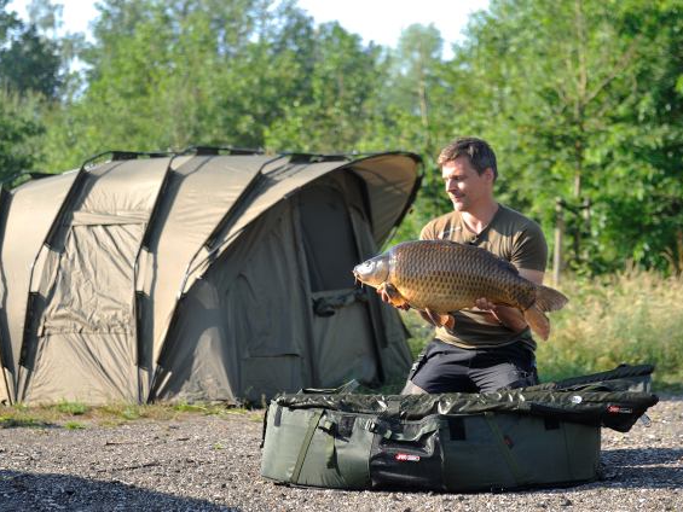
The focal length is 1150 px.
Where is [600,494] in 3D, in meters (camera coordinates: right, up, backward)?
(1.27, -1.17, -5.64)

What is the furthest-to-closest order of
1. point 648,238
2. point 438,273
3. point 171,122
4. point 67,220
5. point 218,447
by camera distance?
point 171,122 > point 648,238 > point 67,220 > point 218,447 > point 438,273

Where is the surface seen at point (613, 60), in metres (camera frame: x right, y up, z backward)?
(3.93, 2.82, -16.65)

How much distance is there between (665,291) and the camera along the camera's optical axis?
1396 centimetres

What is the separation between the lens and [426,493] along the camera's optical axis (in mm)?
5743

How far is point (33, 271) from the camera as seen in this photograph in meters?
10.6

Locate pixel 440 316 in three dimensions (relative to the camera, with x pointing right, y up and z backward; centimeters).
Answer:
(52, -32, -603)

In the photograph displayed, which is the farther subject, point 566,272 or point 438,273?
point 566,272

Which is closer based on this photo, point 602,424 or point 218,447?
point 602,424

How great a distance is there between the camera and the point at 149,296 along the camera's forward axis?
33.4 feet

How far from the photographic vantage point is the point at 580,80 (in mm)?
16806

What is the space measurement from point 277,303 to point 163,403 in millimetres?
1381

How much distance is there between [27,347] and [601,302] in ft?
22.8

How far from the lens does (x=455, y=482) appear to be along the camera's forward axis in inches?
224

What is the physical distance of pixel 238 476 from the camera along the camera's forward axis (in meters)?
6.40

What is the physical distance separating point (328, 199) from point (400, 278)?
562cm

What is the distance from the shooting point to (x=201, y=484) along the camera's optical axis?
609cm

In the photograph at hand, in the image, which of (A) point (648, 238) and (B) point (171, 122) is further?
(B) point (171, 122)

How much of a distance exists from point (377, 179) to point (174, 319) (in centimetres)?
291

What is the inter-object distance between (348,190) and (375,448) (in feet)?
20.0

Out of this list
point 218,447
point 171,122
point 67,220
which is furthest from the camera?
point 171,122

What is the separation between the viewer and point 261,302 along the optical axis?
10381 millimetres

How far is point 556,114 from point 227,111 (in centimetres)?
1874
